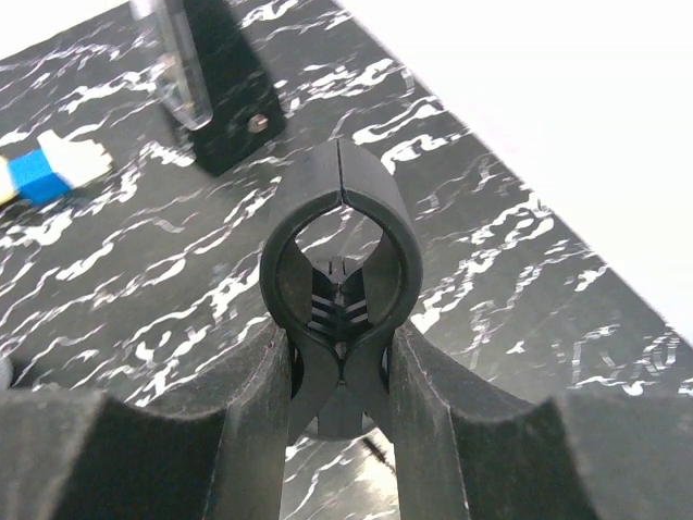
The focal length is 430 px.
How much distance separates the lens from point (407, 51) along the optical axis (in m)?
0.49

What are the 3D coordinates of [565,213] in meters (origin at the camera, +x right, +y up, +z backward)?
(0.220, 0.046, -0.427)

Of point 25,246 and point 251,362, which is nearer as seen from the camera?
point 251,362

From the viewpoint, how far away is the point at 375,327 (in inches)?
4.82

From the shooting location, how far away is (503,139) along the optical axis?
0.44 metres

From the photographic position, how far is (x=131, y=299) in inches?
15.32

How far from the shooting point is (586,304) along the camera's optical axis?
15.70 inches

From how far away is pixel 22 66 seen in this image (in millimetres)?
485

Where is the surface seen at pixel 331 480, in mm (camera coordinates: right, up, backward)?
(-12, -177, -339)

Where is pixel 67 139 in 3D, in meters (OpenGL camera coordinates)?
(-0.297, 0.128, -0.451)

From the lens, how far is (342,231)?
0.42 meters

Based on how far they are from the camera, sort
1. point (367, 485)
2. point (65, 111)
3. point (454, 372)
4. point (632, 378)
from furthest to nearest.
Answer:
point (65, 111), point (632, 378), point (367, 485), point (454, 372)

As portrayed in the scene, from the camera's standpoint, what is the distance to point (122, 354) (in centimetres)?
37.1

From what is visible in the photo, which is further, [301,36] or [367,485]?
[301,36]

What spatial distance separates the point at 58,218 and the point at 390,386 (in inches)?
16.60

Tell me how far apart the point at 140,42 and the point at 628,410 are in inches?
23.72

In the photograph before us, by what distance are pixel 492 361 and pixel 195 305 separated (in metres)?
0.27

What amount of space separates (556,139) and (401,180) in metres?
0.15

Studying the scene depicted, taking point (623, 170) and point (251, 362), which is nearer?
point (251, 362)

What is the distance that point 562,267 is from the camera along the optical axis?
41.2 centimetres

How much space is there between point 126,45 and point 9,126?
0.16 metres

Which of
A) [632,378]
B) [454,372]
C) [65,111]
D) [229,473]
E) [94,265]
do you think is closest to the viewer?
[229,473]

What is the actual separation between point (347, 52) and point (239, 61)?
7.25 inches
